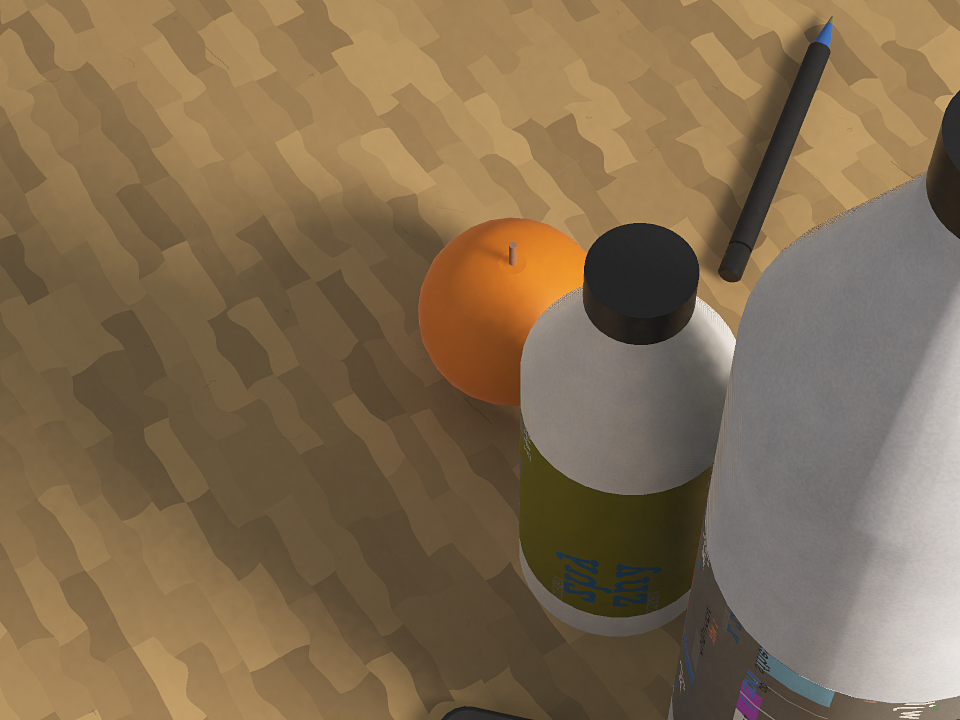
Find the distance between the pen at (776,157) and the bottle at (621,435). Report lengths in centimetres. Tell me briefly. They're about 22 centimetres apart.
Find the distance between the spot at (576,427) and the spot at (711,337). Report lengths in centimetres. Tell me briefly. They're about 4 centimetres apart.
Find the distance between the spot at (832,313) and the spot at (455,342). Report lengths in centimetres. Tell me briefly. They're about 27 centimetres apart.
